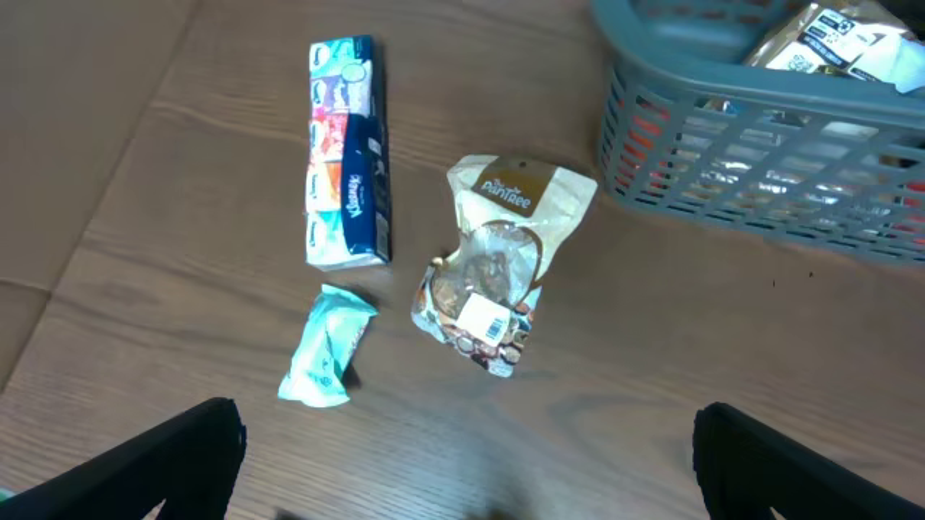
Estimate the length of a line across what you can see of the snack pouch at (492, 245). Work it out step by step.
Real span ≈ 20.3 cm
Edge pixels: (449, 342), (531, 161)
Apparent span = sqrt((531 - 449)^2 + (342 - 161)^2) = 199 px
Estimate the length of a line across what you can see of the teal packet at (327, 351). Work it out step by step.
Real span ≈ 11.5 cm
Edge pixels: (310, 405), (347, 292)
Apparent span = sqrt((347 - 310)^2 + (405 - 292)^2) = 119 px
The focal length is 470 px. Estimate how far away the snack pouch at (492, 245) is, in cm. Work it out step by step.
Distance from the camera = focal length * real span / apparent span = 470 * 20.3 / 199 = 47.9 cm
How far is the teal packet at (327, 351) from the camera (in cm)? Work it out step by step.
Distance from the camera = focal length * real span / apparent span = 470 * 11.5 / 119 = 45.4 cm
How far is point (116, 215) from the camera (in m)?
0.565
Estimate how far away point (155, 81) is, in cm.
61.0
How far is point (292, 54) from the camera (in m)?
0.606
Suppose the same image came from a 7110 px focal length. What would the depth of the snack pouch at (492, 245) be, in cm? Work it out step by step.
Distance from the camera = focal length * real span / apparent span = 7110 * 20.3 / 199 = 725.3 cm
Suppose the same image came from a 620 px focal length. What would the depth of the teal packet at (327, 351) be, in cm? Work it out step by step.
Distance from the camera = focal length * real span / apparent span = 620 * 11.5 / 119 = 59.9 cm
